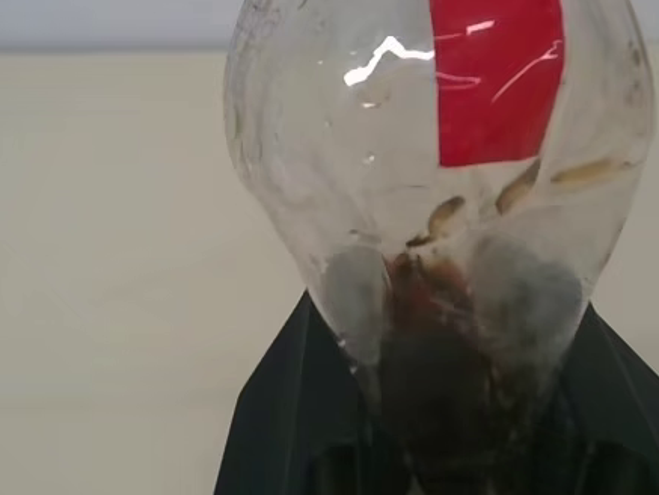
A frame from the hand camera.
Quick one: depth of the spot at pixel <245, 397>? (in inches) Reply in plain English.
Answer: 2.8 in or so.
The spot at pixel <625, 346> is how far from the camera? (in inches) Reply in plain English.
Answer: The depth is 2.8 in.
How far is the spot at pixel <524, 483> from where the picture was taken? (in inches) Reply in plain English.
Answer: About 2.8 in.
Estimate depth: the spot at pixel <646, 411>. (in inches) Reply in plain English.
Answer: I'd estimate 2.5 in.
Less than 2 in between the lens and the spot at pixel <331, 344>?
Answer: No.
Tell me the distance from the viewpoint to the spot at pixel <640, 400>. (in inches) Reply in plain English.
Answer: The spot at pixel <640, 400> sits about 2.6 in away.
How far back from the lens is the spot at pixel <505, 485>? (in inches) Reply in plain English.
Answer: Looks like 2.7 in.
